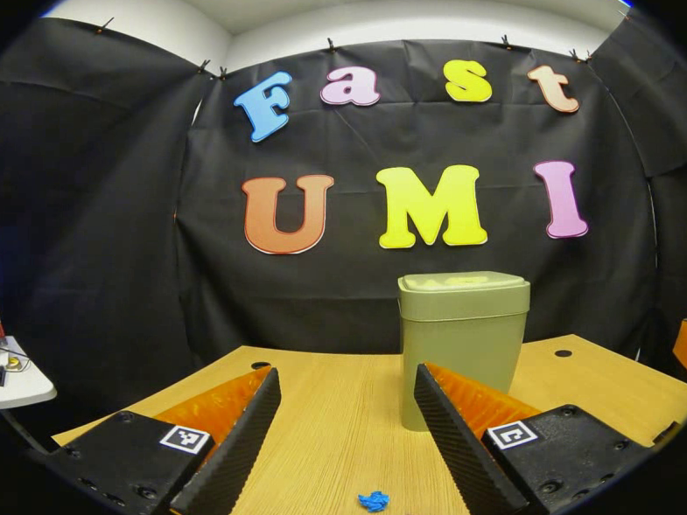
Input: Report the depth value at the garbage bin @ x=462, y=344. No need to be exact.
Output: 0.33 metres
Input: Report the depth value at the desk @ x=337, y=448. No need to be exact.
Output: 0.33 metres
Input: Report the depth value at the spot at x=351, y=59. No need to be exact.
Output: 0.86 metres
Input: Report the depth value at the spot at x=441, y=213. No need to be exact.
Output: 0.80 metres
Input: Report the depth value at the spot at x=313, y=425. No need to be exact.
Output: 0.39 metres
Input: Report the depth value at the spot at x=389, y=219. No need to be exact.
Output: 0.83 metres
